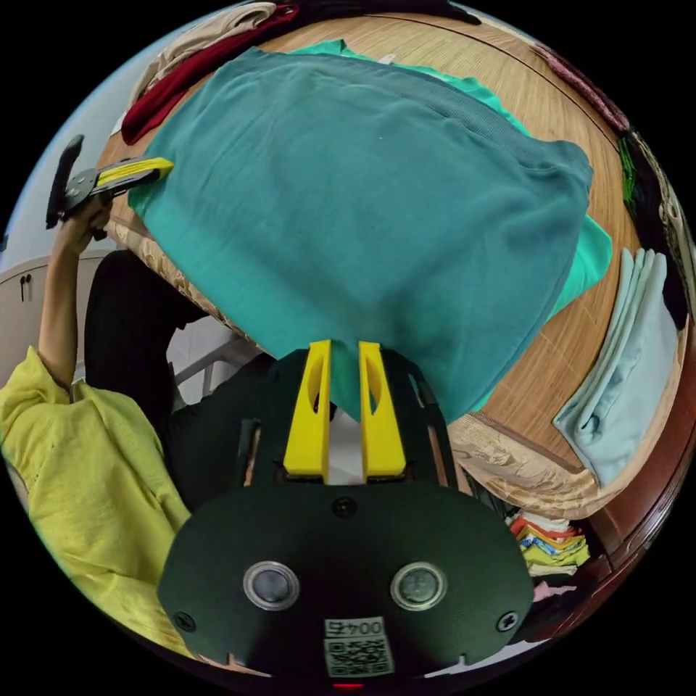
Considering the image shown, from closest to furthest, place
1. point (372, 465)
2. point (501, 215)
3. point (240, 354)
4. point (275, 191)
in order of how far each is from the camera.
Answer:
point (372, 465) < point (501, 215) < point (275, 191) < point (240, 354)

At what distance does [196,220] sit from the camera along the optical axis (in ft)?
0.581

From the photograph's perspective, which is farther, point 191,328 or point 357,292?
point 191,328

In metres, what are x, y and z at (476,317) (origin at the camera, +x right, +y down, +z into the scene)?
(0.103, -0.027, 0.142)

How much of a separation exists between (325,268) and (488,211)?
0.155 meters

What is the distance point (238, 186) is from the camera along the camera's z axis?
0.515 feet

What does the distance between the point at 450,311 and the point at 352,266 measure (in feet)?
0.286

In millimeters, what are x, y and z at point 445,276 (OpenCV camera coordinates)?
(76, -59, 143)

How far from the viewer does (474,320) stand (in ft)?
0.471

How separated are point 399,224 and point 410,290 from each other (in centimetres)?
5.5

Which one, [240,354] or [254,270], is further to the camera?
[240,354]

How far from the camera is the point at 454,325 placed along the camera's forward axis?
0.148 m

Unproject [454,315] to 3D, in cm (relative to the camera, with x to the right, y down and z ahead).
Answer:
(8.5, -2.8, 14.7)

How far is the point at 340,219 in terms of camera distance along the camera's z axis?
15.0cm

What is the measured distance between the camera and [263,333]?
0.200m

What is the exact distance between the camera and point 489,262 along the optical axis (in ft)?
0.437

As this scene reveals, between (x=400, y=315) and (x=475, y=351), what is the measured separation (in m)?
0.070

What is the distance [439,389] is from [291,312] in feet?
0.497

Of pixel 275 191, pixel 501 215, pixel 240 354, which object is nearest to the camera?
pixel 501 215

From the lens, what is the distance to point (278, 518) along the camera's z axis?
40mm

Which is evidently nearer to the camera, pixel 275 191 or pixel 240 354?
pixel 275 191

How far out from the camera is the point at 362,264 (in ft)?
0.506

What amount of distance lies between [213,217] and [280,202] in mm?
95
